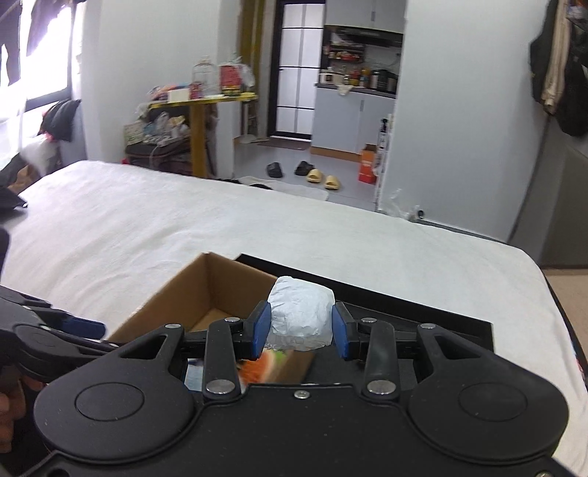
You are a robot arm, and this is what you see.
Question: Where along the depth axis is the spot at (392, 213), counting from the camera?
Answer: 151.8 cm from the camera.

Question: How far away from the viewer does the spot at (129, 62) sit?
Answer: I'd estimate 114.6 cm.

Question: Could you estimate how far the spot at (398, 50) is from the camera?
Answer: I'd estimate 225.3 cm.

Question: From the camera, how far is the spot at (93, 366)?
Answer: The spot at (93, 366) sits about 5.3 cm away.

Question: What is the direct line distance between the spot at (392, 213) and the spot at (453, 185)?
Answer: About 40.9 cm apart.

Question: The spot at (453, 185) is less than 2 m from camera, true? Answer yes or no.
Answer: Yes.

